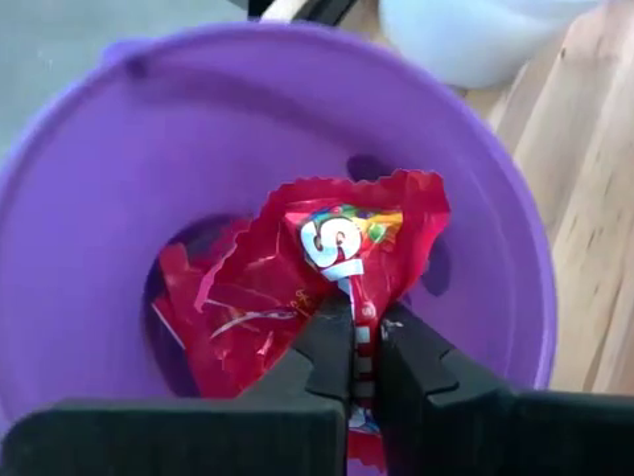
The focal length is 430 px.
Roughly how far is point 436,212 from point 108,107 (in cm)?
9.6

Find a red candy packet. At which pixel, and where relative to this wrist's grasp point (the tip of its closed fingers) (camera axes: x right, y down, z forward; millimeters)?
(337, 251), offset (-6, -17, -13)

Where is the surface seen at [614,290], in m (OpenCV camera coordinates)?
(0.176, 0.031, 0.249)

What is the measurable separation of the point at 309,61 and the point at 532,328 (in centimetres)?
10.5

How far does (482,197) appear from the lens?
0.444ft

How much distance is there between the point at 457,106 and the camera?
13.1cm

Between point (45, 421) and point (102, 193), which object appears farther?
point (102, 193)

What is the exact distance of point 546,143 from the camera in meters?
0.278

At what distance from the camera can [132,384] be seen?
0.495 ft

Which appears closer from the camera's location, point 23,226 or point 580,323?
point 23,226

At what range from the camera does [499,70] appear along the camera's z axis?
0.268 meters

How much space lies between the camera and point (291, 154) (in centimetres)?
17.9

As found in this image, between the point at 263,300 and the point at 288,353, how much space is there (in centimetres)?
4.3

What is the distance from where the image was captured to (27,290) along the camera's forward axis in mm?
106

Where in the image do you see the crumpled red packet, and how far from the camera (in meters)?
[354, 303], 0.093 meters

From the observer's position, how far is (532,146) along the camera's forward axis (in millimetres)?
275

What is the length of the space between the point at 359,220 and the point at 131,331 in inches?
4.43

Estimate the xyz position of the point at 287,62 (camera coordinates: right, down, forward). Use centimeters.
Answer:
(-1.0, -5.7, 14.0)

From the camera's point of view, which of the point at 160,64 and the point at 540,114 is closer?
the point at 160,64
